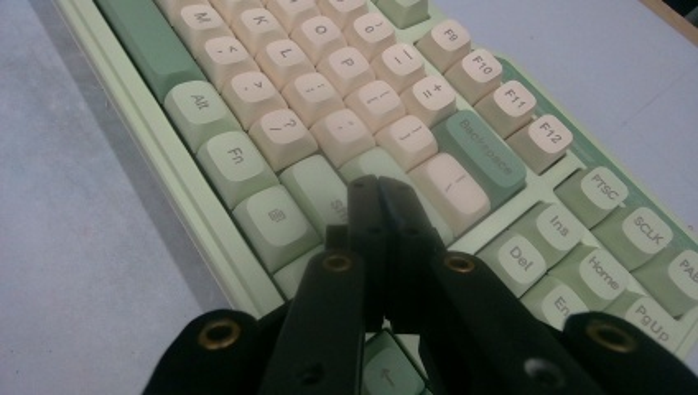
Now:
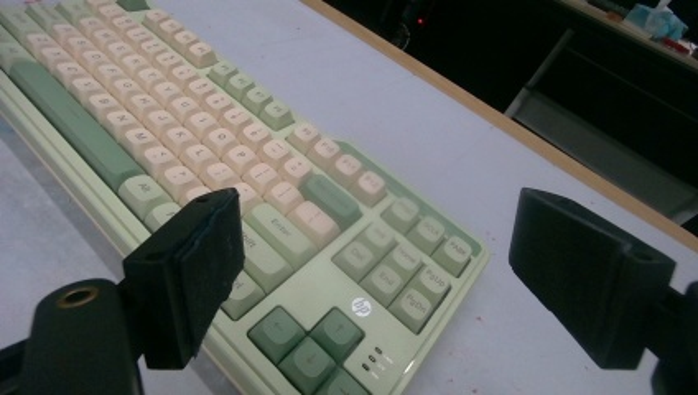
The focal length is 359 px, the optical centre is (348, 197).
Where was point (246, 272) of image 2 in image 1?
hidden
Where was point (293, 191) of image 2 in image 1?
[425, 134]
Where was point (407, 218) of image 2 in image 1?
[606, 205]
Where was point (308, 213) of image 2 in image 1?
[446, 174]
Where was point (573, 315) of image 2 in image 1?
on the gripper
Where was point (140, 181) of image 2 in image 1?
[195, 91]
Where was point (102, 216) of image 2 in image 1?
[140, 139]
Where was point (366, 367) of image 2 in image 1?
out of view
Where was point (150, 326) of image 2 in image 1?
on the gripper
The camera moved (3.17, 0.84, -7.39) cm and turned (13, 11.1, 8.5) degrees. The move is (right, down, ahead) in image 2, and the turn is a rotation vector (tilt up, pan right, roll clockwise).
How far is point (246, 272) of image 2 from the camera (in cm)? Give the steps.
Same point in image 1: hidden, so can't triangulate
Estimated depth ≈ 17.1 cm
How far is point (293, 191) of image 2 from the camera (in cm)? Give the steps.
Same point in image 1: (425, 134)
Lens distortion: small
Without the rotation = (425, 134) rotated by (-13, -11.1, -8.5) degrees = (350, 211)
Shift in x = 350 − 293 = 57 px
Pixels from centre = 350 − 348 = 2 px
Depth = (focal length × move right − pixels from centre × move ahead) / shift = (359 × 3.17 − 2 × (-7.39)) / 57 = (1138.03 − (-14.78)) / 57 = 1152.81 / 57 = 20.2 cm
